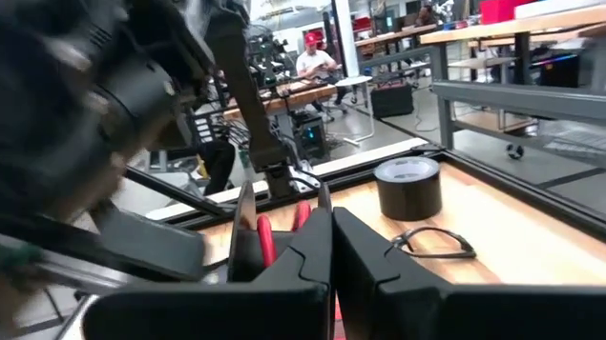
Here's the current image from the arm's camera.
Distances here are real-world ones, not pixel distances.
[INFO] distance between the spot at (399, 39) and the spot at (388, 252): 5.12 m
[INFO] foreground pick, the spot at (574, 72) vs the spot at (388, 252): the spot at (388, 252)
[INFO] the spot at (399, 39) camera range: 4.58 m
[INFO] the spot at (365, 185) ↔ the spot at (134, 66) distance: 0.55 m
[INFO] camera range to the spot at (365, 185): 0.66 m
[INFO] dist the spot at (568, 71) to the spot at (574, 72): 0.06 m
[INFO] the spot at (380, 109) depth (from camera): 3.82 m
